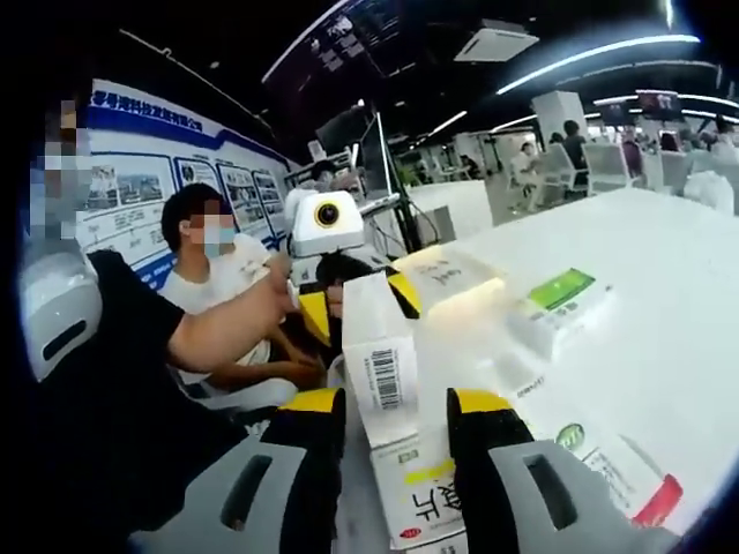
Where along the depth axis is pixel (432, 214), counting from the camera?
Its depth is about 2006mm.
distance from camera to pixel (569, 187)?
That's 2259mm.
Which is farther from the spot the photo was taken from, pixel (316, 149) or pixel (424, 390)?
I think pixel (316, 149).
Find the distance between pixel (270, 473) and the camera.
The camera is 48mm from pixel (270, 473).
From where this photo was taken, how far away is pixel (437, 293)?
Looks like 355mm.
